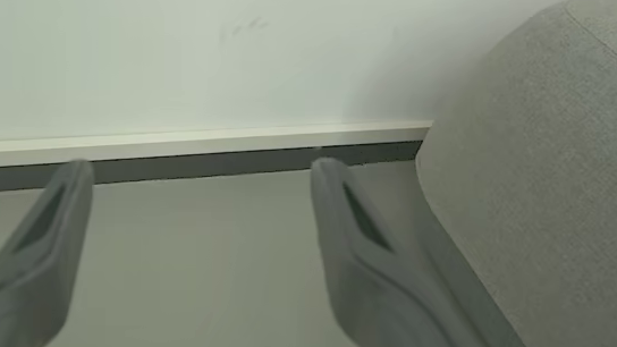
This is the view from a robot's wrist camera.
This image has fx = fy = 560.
Can you see whether the spot at (146, 5) or the spot at (345, 19) is farther from the camera? Format: JSON Answer: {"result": "spot at (345, 19)"}
how far away is the spot at (442, 69) from the camera in this shot
Give it in m. Format: JSON Answer: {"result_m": 0.683}
What's farther from the viewpoint: the spot at (159, 117) or the spot at (134, 30)? Format: JSON Answer: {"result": "spot at (159, 117)"}
